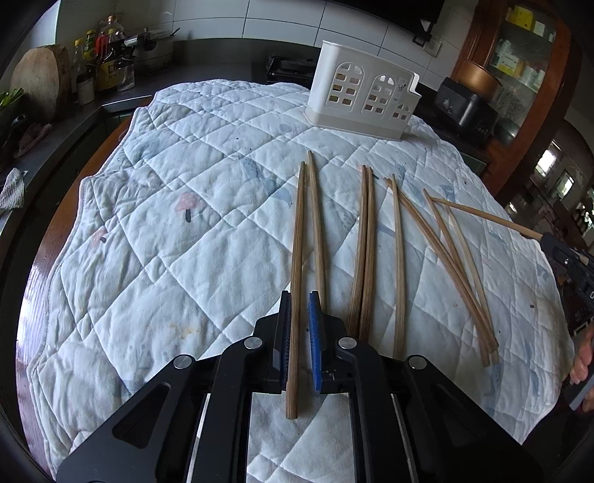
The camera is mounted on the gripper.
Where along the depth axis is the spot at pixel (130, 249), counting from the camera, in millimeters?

~145 millimeters.

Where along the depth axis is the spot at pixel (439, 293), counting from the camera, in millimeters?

~178 millimeters.

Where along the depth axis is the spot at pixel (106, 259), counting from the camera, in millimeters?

~133 millimeters.

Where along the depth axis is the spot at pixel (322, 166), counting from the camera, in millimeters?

~258 millimeters.

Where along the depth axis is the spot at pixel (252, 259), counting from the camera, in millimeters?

~164 millimeters.

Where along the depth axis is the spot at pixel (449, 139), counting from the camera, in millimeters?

~688 millimeters.

